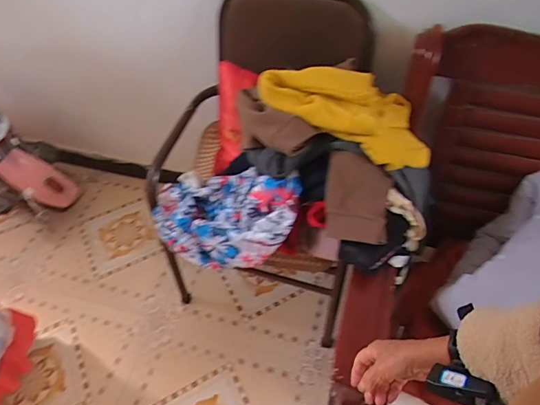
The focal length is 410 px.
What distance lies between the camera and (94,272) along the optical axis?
1505mm

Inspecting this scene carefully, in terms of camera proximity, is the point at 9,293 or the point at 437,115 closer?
the point at 437,115

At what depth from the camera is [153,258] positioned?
155.2cm

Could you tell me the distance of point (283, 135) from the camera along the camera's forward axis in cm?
83.5

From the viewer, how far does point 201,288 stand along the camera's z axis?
144.4 centimetres

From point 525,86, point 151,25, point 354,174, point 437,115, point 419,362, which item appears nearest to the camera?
point 419,362

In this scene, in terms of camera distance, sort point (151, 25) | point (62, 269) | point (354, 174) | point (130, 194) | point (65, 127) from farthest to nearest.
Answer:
point (65, 127), point (130, 194), point (62, 269), point (151, 25), point (354, 174)

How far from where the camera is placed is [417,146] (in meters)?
0.947

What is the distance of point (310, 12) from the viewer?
0.974m

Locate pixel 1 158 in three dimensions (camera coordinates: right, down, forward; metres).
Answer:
(-0.836, -0.138, 1.277)

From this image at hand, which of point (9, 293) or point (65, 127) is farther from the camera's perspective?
point (65, 127)

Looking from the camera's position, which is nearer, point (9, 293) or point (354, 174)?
point (354, 174)

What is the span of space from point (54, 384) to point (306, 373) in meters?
0.773

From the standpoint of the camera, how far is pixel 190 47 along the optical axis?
135.6 centimetres

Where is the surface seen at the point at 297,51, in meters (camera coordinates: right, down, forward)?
(0.077, -0.421, 1.123)

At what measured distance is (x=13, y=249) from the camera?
160.4 cm

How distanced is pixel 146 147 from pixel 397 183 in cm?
140.3

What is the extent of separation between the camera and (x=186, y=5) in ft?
3.953

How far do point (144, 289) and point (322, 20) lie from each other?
1.065m

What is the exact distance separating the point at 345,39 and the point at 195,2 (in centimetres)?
47.8

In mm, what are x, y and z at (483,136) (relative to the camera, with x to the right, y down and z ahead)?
(583, -180, 1094)

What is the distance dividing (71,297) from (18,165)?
1.592ft

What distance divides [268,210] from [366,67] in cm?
47.1
